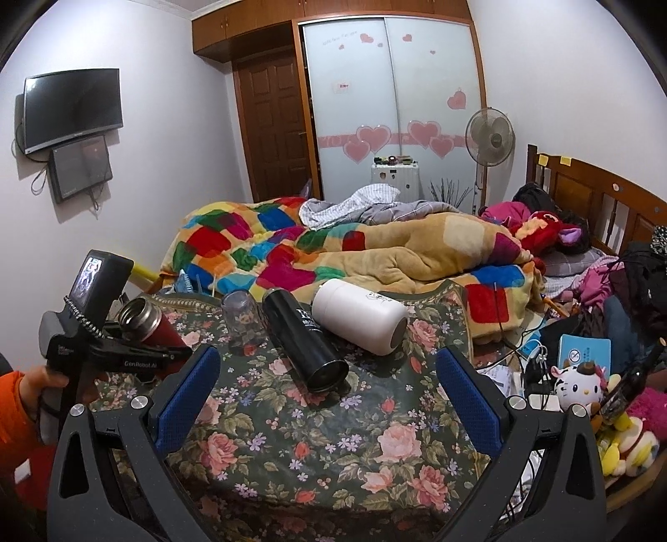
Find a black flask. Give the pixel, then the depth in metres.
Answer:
(304, 338), 0.349 metres

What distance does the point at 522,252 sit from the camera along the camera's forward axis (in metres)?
0.633

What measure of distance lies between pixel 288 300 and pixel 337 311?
92 millimetres

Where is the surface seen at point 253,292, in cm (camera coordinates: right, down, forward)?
(-20.0, 4.7, 70.6)

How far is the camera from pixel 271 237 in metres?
1.033

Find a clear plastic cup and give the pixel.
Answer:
[241,318]

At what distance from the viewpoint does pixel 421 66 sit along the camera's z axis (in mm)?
1503

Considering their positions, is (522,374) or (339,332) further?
(522,374)

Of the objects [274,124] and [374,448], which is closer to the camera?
[374,448]

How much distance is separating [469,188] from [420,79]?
41.86 inches

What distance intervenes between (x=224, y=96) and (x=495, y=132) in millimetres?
2782

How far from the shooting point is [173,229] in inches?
69.67

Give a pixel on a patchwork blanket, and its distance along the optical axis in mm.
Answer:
[333,250], 889 mm

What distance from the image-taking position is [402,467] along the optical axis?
0.748ft

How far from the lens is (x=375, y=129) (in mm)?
1895

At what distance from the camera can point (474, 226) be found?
2.138ft

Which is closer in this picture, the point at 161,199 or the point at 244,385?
the point at 244,385

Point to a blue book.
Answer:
[583, 350]

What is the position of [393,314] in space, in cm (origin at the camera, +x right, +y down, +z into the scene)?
(9.2, 5.2, 33.8)

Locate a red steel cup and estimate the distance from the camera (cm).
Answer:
(150, 323), 22.2 cm

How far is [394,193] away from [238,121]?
7.933ft

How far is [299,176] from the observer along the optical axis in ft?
9.229

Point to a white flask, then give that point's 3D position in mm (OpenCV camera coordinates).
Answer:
(358, 315), at (47, 55, 356)
